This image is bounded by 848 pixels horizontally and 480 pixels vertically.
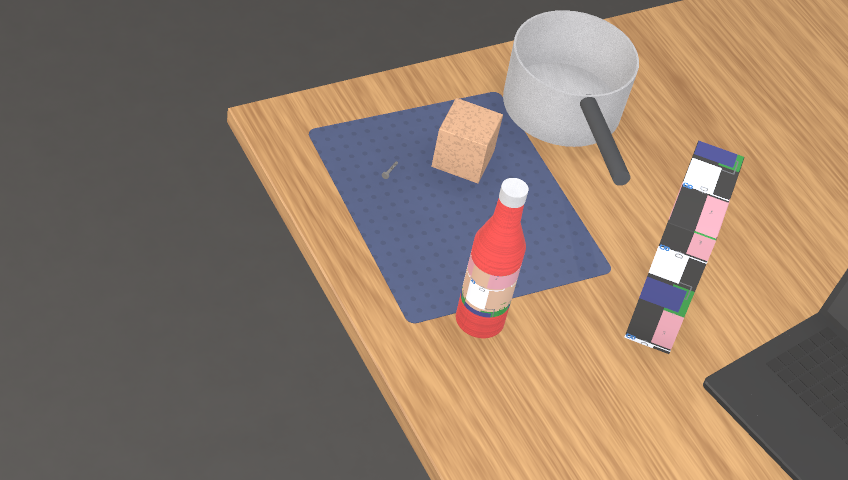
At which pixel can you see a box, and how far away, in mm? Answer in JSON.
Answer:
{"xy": [685, 246], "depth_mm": 1836}

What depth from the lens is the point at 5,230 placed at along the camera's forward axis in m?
3.099

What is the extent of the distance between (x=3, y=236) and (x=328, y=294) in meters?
1.304

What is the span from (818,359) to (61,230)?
1.644m

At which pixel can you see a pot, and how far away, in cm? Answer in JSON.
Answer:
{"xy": [574, 68], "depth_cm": 228.4}

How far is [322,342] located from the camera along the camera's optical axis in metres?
3.028

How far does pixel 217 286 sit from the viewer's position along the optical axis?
10.110 ft

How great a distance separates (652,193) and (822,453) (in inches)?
17.14

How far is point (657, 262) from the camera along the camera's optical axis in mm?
1869

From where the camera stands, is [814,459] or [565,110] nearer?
[814,459]

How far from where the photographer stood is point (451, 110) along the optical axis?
2095mm

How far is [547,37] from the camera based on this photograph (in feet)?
7.375

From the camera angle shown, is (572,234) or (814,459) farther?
(572,234)

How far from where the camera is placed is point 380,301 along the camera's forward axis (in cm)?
195.9

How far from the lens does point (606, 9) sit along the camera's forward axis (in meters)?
3.797

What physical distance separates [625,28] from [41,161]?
53.89 inches

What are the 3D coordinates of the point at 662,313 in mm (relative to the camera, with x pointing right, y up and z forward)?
(282, -87, 1923)

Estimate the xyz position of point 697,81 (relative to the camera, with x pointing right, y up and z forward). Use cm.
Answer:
(38.8, 22.5, 231.1)

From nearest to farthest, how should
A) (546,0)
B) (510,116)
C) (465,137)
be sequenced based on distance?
(465,137) → (510,116) → (546,0)
